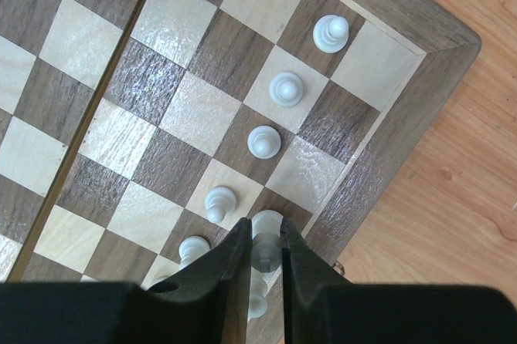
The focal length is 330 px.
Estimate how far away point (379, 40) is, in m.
0.152
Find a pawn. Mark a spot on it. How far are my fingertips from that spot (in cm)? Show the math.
Where the fingertips would meet: at (267, 227), depth ≈ 14.9 cm
Pawn: at (332, 26), depth ≈ 14.2 cm
Forward = object depth − fingertip depth = 14.2 − 14.9 = -0.7 cm
Right of the fingertips ≈ 2.8 cm
Down from the fingertips ≈ -8.7 cm
Distance = √(forward² + right² + down²) = √((-0.7)² + 2.8² + (-8.7)²) = 9.2 cm
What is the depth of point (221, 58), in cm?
15.1
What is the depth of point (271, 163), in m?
0.166
